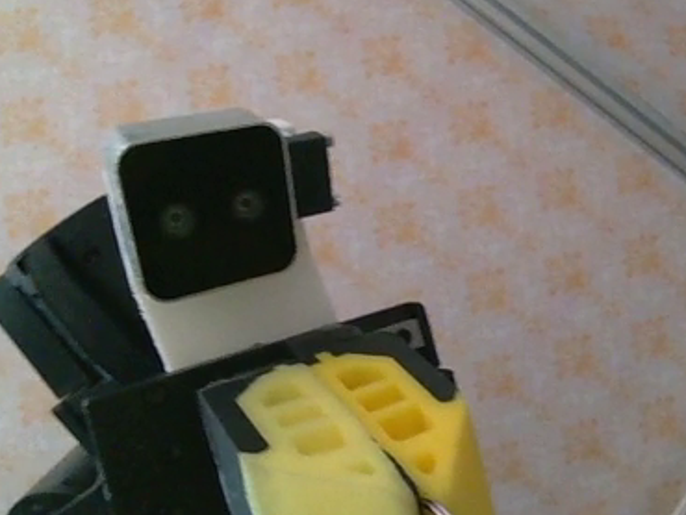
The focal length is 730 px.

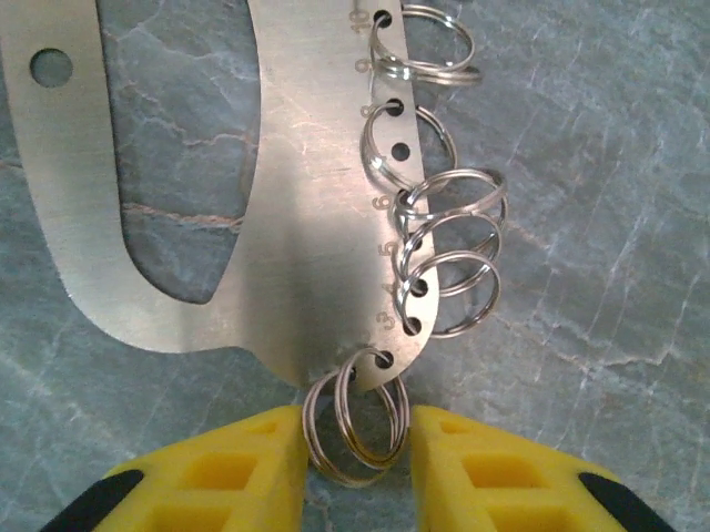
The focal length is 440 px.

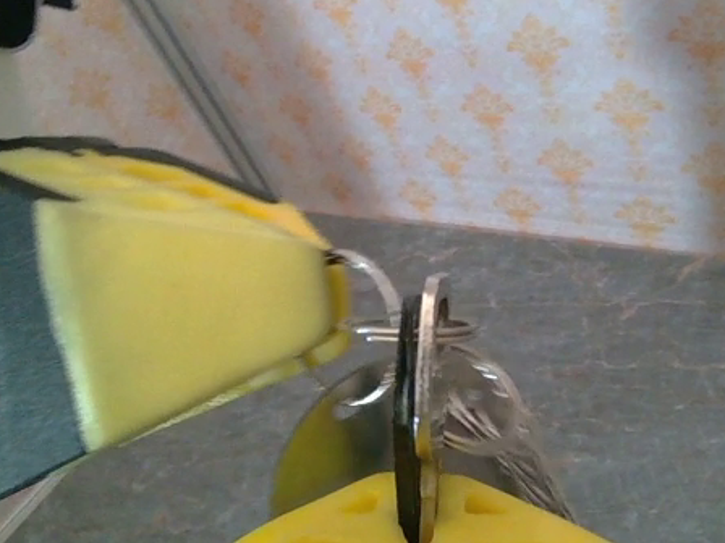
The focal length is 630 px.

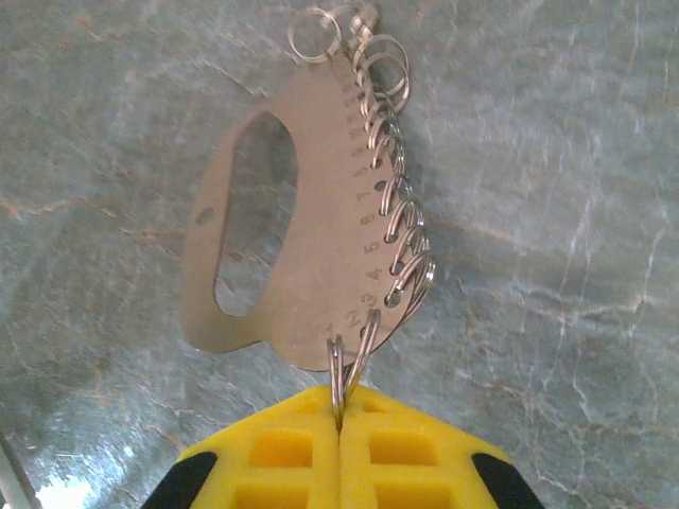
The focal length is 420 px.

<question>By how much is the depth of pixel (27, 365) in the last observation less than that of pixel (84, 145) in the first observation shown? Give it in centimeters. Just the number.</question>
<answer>51.1</answer>
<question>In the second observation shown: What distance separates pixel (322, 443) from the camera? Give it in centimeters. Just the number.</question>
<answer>9.6</answer>
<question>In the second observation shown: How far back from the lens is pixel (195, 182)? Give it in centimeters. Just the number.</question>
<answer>9.3</answer>
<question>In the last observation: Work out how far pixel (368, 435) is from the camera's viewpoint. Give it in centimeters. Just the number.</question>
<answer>6.9</answer>
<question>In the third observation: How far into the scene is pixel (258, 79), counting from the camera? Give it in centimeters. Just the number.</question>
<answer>81.4</answer>
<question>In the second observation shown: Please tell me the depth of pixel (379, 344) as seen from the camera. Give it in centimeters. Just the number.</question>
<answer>9.7</answer>
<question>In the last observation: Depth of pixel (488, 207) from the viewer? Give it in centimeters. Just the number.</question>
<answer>15.0</answer>
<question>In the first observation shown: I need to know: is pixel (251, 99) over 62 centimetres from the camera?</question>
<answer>yes</answer>
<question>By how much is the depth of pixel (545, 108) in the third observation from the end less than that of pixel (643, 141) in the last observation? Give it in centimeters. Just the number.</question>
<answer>2.6</answer>
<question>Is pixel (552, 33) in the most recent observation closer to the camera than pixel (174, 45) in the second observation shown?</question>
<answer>no</answer>
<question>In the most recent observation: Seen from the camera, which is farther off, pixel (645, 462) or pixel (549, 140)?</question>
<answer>pixel (549, 140)</answer>
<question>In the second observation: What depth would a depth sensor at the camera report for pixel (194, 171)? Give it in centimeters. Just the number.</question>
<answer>9.3</answer>
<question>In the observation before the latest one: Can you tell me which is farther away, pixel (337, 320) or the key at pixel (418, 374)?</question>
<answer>pixel (337, 320)</answer>
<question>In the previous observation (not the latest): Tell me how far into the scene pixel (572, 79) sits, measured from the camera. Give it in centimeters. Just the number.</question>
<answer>53.9</answer>
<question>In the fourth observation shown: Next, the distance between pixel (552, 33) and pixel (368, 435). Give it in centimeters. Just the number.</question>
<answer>15.0</answer>
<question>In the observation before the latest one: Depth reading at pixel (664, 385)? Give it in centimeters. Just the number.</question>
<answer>49.6</answer>
